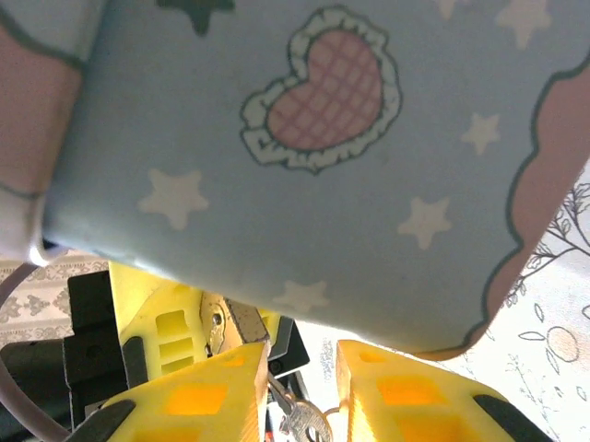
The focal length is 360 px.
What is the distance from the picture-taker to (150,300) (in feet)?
0.326

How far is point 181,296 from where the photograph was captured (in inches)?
4.03

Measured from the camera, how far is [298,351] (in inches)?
6.62

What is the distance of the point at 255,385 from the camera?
69 millimetres

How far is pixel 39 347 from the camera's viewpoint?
21.1cm

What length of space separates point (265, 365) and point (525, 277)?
0.079 m

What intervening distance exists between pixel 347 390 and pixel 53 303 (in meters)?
0.901

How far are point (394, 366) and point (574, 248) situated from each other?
0.185ft

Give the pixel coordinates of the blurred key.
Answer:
(304, 422)

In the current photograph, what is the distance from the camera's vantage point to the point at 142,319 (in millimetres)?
101

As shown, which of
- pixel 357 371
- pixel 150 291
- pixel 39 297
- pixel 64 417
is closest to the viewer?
pixel 357 371

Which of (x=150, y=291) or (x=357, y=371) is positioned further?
(x=150, y=291)

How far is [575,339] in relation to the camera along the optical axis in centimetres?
9.0

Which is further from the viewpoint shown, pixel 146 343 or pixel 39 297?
pixel 39 297

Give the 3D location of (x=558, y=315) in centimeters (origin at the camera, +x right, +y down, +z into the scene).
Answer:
(6.9, 2.5, 9.4)

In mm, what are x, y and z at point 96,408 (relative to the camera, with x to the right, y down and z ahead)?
(-80, 75, 142)

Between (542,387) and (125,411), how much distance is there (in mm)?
107

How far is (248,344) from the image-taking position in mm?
86
